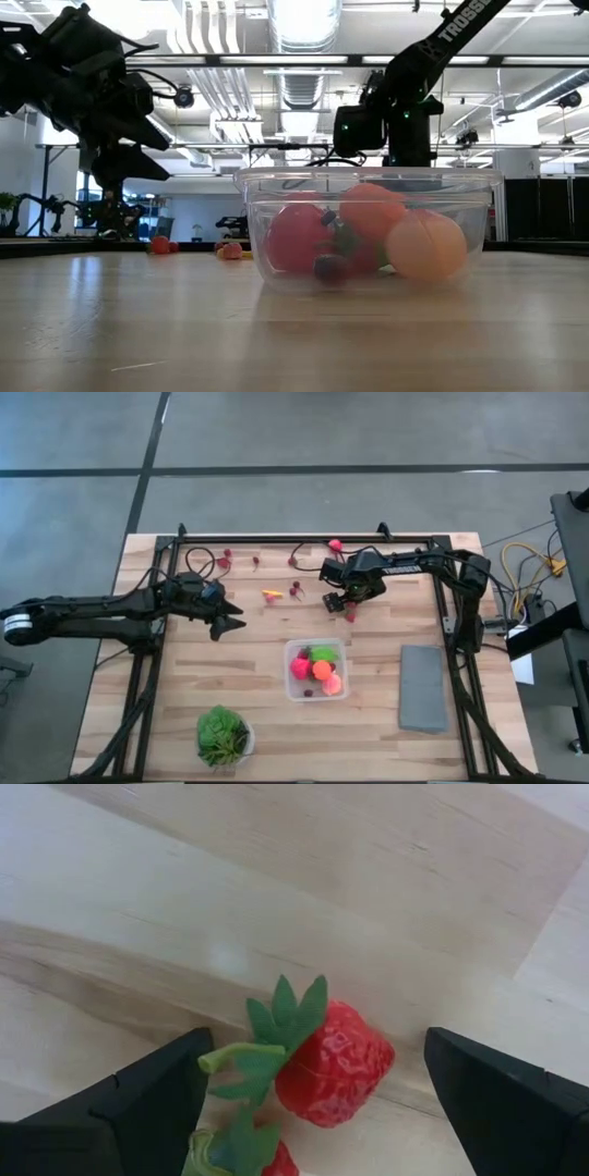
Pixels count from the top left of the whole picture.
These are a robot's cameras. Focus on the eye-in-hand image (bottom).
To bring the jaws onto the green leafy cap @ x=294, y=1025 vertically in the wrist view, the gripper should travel 11 millimetres up.
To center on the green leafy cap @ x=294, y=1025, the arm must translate left.
